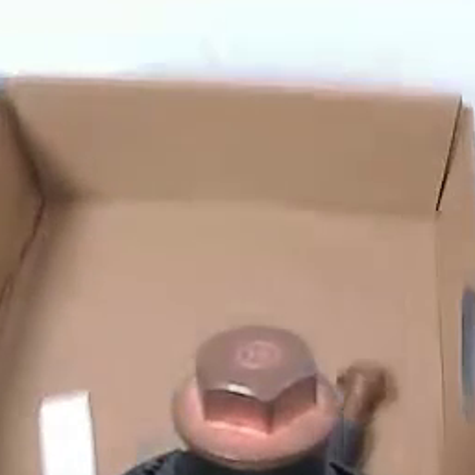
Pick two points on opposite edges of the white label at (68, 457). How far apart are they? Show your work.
Actual span ≈ 2.0 cm
Endpoints: (42, 459), (95, 456)
Span in the image = √((95 − 42)² + (459 − 456)²) = 53 px
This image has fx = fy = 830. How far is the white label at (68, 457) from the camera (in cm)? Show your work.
Depth = focal length × actual span ÷ span in the image = 830 × 2.0 ÷ 53 = 31.3 cm
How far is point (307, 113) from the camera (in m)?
0.34
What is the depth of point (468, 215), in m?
0.32
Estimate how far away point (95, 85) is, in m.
0.33
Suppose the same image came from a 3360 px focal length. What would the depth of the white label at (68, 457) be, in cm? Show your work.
Depth = focal length × actual span ÷ span in the image = 3360 × 2.0 ÷ 53 = 126.8 cm
